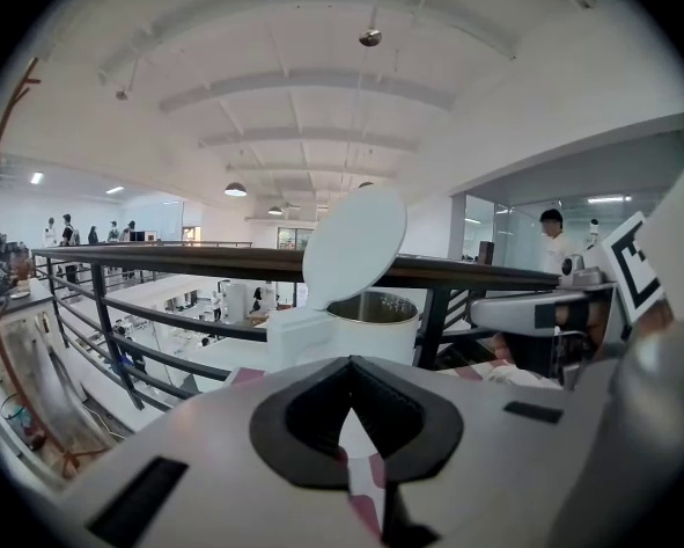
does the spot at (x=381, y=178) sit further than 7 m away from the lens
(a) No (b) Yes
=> (a) No
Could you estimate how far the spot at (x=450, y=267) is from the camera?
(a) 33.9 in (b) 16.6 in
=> (b) 16.6 in
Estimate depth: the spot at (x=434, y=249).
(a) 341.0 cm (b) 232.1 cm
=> (a) 341.0 cm
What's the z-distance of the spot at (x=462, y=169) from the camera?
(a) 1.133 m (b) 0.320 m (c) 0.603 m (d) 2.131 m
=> (d) 2.131 m
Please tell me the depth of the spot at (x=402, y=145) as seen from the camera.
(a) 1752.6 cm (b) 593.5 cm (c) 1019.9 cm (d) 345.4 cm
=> (d) 345.4 cm
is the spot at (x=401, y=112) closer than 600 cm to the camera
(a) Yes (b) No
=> (a) Yes
